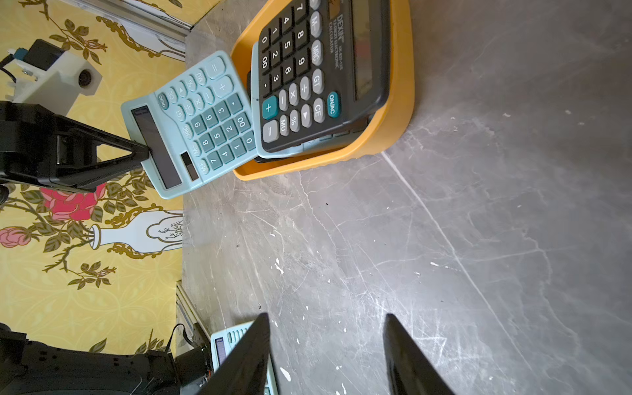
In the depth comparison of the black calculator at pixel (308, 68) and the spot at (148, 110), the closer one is the black calculator at pixel (308, 68).
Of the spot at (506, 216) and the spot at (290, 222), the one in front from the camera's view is the spot at (506, 216).
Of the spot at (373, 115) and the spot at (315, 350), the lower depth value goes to the spot at (373, 115).
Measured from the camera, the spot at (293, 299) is thirty-two centimetres away.
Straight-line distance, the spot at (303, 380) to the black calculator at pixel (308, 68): thirty-six centimetres.
